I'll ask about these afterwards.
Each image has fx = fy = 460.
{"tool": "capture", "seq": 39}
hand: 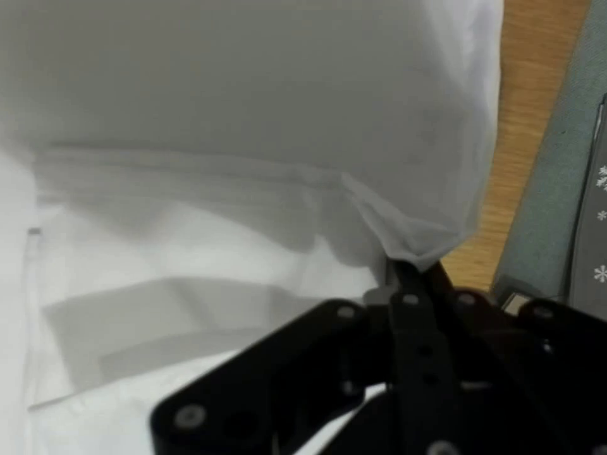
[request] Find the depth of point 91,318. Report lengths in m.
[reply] Around 0.164 m.
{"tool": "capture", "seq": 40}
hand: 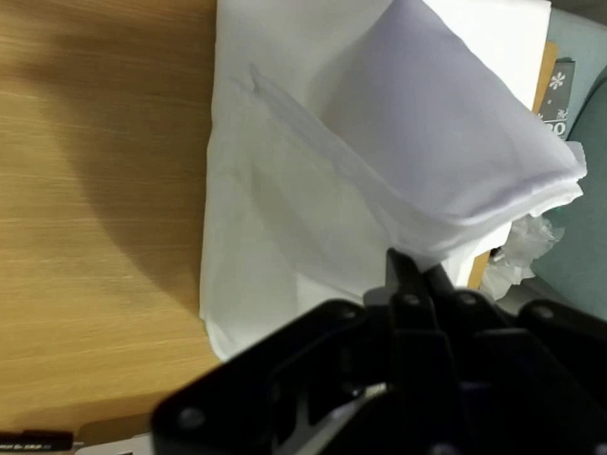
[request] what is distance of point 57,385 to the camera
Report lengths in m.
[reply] 0.434 m from the camera.
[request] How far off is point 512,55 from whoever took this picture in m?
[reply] It's 0.470 m away.
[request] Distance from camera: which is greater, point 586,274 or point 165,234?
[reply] Point 586,274 is deeper.
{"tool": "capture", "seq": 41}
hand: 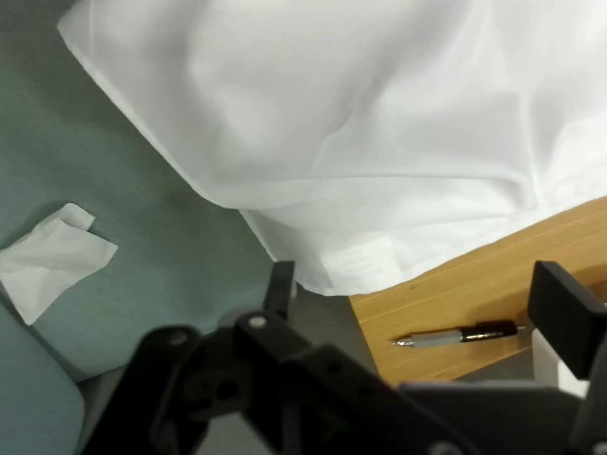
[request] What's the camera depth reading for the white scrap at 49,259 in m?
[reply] 0.617 m or so.
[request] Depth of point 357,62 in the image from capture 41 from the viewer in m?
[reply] Around 0.314 m.
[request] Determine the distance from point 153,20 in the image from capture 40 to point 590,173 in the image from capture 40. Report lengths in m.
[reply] It comes to 0.992 m.
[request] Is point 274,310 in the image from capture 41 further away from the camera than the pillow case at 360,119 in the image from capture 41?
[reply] nope
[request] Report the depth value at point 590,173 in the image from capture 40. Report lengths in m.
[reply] 0.998 m from the camera.
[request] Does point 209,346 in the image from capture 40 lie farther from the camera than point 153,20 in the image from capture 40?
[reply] yep
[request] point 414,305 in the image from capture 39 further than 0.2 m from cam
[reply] nope
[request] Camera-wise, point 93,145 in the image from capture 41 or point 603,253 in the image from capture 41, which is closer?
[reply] That would be point 603,253 in the image from capture 41.
